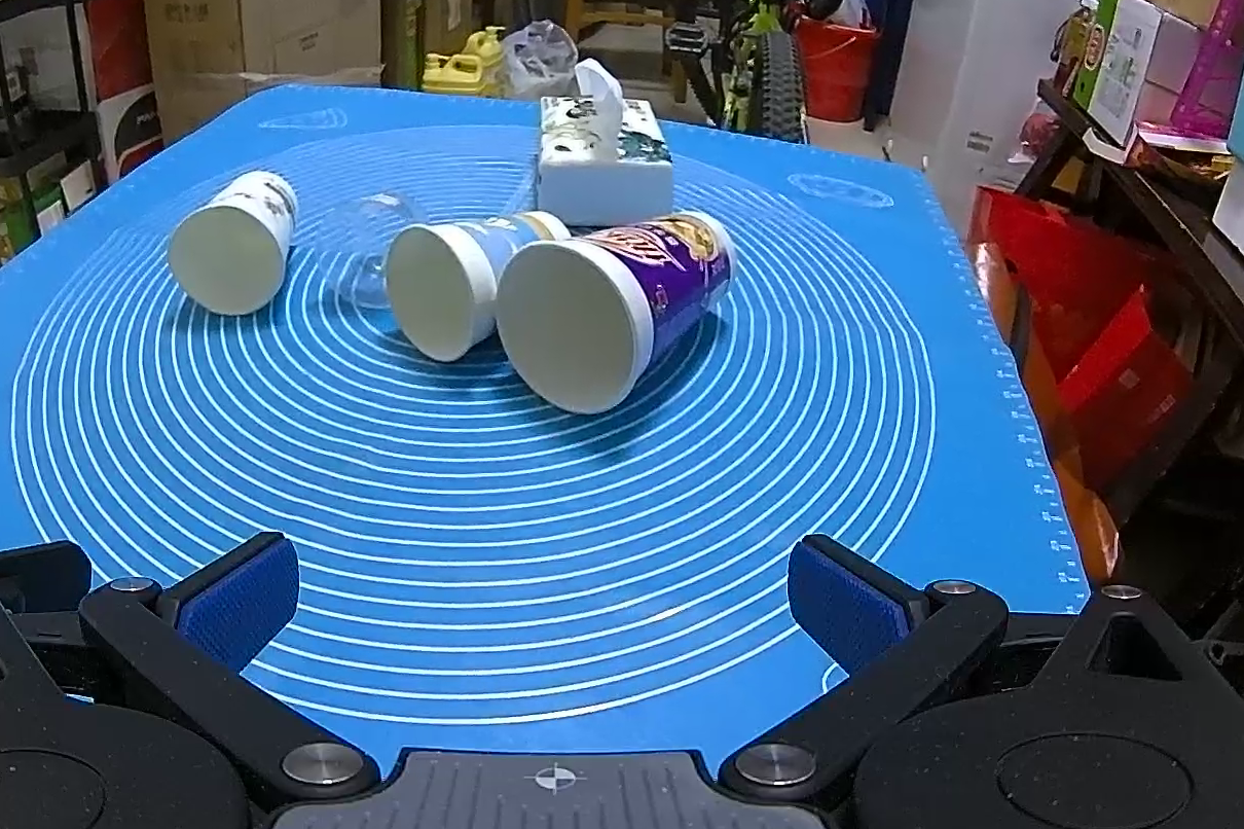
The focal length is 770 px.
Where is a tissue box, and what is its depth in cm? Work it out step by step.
Pixel: (588, 186)
Edge pixels: (537, 161), (671, 161)
Apparent span = 671 − 537 = 134 px
Real span ≈ 8.9 cm
Distance = focal length × real span / apparent span = 770 × 8.9 / 134 = 51.1 cm
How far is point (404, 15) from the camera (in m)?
1.463
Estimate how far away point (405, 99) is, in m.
0.730
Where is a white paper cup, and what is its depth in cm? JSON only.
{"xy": [228, 251], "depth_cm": 39.6}
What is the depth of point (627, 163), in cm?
48.7
